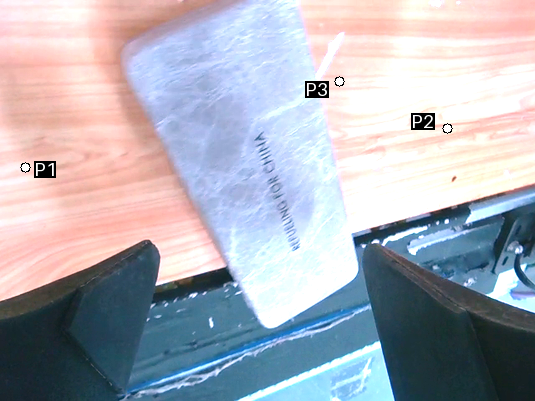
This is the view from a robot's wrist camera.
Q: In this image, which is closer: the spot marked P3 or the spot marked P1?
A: spot marked P1
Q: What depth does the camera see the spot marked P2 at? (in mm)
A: 237
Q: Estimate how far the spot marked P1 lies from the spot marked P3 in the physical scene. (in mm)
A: 150
